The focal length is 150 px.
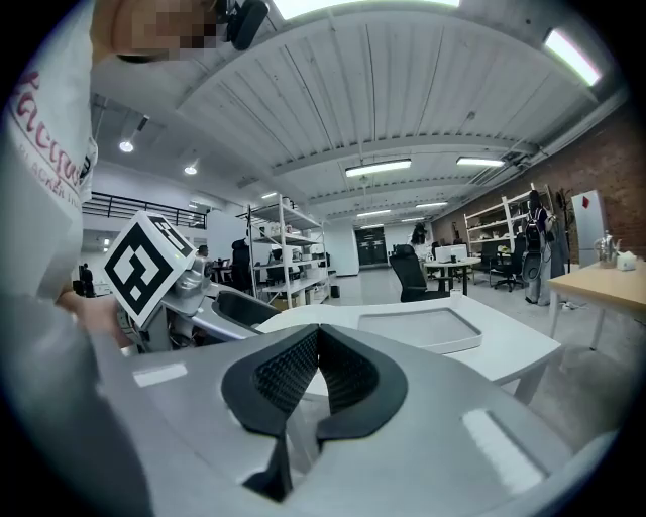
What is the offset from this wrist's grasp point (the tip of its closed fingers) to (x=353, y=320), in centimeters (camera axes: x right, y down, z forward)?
(12.9, 21.5, 48.2)

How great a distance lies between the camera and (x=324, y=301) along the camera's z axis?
130.54 inches

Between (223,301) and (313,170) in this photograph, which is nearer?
(223,301)

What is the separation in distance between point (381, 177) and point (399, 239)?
266.7 centimetres

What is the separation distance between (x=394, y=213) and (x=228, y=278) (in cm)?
508.1

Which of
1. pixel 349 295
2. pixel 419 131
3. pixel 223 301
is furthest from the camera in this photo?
pixel 349 295

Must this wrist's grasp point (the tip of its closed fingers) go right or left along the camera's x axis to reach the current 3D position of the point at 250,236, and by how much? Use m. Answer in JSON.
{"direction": "left", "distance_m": 0.988}

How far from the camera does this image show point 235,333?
10.2 centimetres

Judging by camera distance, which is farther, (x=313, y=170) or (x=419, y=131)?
(x=313, y=170)

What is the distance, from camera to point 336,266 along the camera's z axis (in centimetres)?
524.2

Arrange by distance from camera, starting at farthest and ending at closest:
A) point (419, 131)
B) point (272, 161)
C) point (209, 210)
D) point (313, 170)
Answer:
1. point (209, 210)
2. point (313, 170)
3. point (272, 161)
4. point (419, 131)

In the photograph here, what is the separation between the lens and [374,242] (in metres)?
5.34

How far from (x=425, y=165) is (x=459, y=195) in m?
2.81

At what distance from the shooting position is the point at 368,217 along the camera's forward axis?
16.289 feet

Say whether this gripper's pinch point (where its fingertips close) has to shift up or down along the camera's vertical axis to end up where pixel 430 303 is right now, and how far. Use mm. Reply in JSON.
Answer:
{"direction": "down", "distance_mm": 176}

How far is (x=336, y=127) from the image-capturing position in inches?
67.55

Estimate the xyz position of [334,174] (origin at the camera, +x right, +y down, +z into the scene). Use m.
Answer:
(0.225, -1.696, 2.971)

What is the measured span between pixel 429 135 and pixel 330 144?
5.174 feet

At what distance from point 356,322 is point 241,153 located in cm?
242.5

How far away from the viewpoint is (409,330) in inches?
15.86

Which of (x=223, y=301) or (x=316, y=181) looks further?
(x=316, y=181)

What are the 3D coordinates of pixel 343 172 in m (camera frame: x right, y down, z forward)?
(0.411, -1.721, 2.921)

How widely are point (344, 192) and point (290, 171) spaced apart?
6.271ft

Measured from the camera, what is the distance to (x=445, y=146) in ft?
5.58

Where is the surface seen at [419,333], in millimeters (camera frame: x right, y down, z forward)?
(279, 230, 374)

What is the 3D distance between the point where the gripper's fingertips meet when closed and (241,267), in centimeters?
214.5

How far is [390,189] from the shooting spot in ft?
11.73
